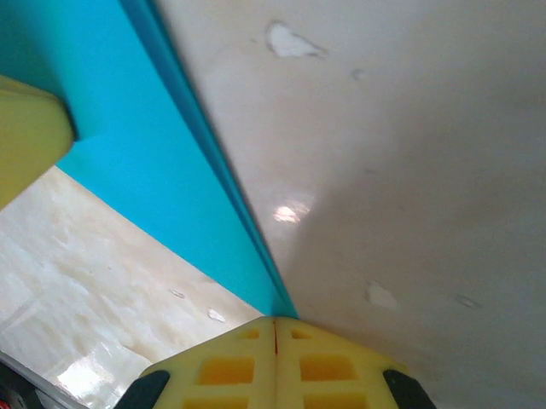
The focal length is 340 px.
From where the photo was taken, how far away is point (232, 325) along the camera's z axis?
104 millimetres

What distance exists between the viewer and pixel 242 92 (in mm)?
69

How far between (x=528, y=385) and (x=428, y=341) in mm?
18

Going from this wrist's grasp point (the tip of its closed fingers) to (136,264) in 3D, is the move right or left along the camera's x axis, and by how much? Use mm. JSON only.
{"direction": "left", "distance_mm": 49}

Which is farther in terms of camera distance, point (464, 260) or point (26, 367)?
point (26, 367)

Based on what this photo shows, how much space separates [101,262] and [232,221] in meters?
0.074

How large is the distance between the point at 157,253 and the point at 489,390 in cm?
9.4

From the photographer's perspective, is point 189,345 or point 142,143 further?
point 189,345

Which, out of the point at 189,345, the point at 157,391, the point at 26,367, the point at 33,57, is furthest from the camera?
the point at 26,367

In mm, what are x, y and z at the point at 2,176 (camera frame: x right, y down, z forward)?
(-70, -8, 85)

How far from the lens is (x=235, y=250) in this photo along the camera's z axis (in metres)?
0.089

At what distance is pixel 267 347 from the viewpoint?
2.86 inches

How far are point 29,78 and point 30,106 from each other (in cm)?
2.5

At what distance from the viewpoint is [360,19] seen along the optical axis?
0.176 feet

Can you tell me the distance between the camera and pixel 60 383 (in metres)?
0.230

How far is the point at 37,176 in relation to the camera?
0.310 ft

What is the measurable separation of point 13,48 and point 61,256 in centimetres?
8.4

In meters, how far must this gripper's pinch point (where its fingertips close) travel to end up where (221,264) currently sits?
0.025

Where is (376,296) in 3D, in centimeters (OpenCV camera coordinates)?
(2.3, 1.9, 7.3)

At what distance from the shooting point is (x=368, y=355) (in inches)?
2.74

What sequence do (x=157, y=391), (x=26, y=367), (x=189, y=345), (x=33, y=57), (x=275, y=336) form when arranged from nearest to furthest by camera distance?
(x=157, y=391)
(x=275, y=336)
(x=33, y=57)
(x=189, y=345)
(x=26, y=367)

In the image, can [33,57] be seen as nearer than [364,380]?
No

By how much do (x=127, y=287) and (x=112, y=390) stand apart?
0.095 metres

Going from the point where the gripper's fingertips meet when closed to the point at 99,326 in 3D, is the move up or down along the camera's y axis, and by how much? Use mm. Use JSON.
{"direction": "down", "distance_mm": 20}

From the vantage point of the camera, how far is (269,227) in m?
0.081

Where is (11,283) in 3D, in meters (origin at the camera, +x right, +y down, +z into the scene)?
(-0.155, 0.045, 0.197)

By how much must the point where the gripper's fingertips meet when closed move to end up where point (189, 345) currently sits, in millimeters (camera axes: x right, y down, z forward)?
(-31, 15, 28)
